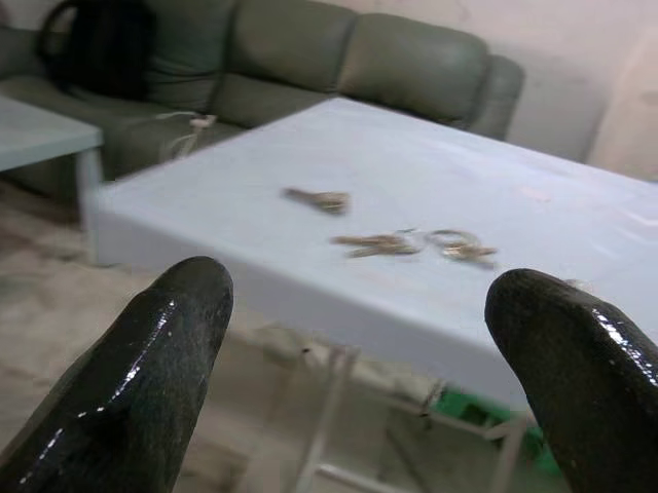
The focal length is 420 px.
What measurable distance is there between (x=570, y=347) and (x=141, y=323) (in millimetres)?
75

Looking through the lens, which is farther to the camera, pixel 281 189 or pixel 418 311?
pixel 281 189

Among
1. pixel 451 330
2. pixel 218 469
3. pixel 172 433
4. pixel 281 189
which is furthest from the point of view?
pixel 218 469

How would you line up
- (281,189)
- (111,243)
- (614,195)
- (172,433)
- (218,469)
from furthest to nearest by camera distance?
(218,469), (614,195), (281,189), (111,243), (172,433)

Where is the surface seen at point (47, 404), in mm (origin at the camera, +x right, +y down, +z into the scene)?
(-39, 22, 56)

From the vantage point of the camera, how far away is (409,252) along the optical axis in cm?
32.7

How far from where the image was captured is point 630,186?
32.03 inches

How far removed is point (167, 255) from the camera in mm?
284

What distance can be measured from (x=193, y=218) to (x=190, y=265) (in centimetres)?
21.6

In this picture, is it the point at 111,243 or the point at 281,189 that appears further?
the point at 281,189

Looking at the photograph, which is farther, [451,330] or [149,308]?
[451,330]

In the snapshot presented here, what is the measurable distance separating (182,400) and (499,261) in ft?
1.07

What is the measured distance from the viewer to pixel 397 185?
48.0 cm

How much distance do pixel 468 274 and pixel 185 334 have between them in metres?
0.28

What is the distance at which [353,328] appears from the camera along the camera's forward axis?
10.54 inches

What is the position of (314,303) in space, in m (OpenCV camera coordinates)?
(-0.013, 0.038, 0.270)

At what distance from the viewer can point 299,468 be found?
35.04 inches

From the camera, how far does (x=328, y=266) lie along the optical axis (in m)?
0.28

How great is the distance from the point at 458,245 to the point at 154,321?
0.32 metres

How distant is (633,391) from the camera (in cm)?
6.0

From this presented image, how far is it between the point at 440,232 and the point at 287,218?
14.2 centimetres

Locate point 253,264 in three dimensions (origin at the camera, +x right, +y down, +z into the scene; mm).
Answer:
(-53, 13, 272)

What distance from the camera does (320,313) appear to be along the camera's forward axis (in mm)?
271
